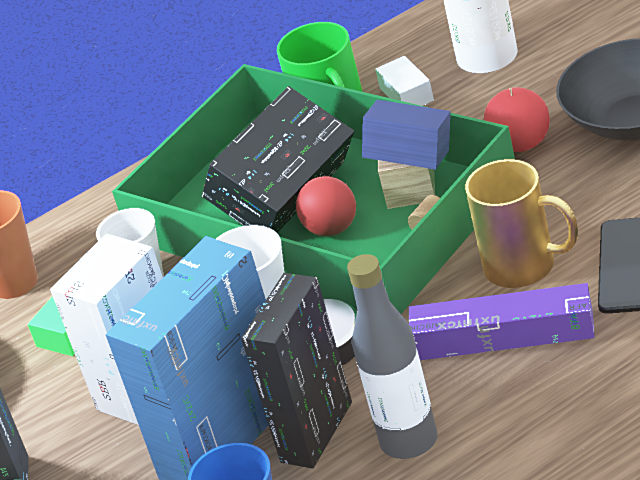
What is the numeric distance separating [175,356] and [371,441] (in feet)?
0.77

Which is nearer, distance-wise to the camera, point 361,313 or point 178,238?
point 361,313

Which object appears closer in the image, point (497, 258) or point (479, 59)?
point (497, 258)

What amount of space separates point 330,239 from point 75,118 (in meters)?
1.66

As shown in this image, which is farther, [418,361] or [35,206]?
[35,206]

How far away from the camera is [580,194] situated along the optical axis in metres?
2.43

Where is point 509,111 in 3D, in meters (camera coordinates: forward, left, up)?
(2.471, -0.215, 0.146)

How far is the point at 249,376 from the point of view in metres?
2.20

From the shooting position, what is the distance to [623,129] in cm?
242.7

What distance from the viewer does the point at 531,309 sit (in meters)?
2.24

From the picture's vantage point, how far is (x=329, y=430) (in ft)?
7.24

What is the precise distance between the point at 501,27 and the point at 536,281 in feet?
1.37

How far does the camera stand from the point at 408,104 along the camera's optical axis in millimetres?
2458

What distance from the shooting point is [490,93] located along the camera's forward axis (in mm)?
2617

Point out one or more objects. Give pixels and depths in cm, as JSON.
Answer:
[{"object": "box", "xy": [502, 321], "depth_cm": 223.7}]

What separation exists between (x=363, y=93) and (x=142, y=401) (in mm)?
569

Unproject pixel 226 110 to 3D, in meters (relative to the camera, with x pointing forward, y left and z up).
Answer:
(2.630, 0.113, 0.157)

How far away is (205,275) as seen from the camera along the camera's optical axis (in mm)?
2133
